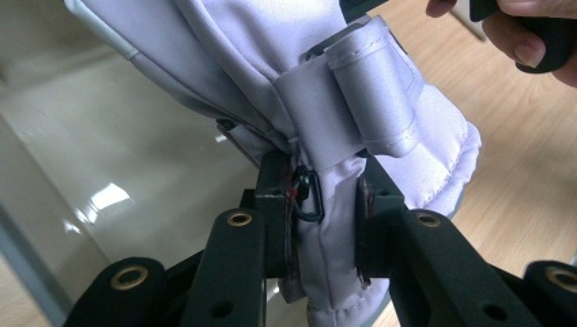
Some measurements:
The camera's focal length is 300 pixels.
Is it more than 10 centimeters from the camera to the point at (316, 102)? Write 1 for yes and 0 for no.
0

Estimate depth: the point at (335, 180). Use cm. Use a full sentence.
The point at (335, 180) appears at a camera distance of 8.5 centimeters.

Say which is more distant from the camera: the point at (189, 34) or the point at (195, 247). Use a full sentence.
Given the point at (189, 34) and the point at (195, 247), the farther one from the lens is the point at (195, 247).

Compared with the point at (370, 184), is the point at (513, 87) farther from the camera? Write 1 for yes and 0 for no.
1

Find the distance between the point at (189, 34) and the point at (370, 184). Use cm. Use a full sentence.
Between the point at (189, 34) and the point at (370, 184), the distance is 6.8 centimeters.

What's the camera depth reading for the point at (559, 117)? Use cm. Use a full sentence.
Along the camera's viewing axis, the point at (559, 117) is 36.9 centimeters out.

Measure the straight-line distance from the point at (195, 247) to the point at (513, 87). Use cm. Use a full sentence.
The actual distance between the point at (195, 247) and the point at (513, 87) is close to 41.3 centimeters.

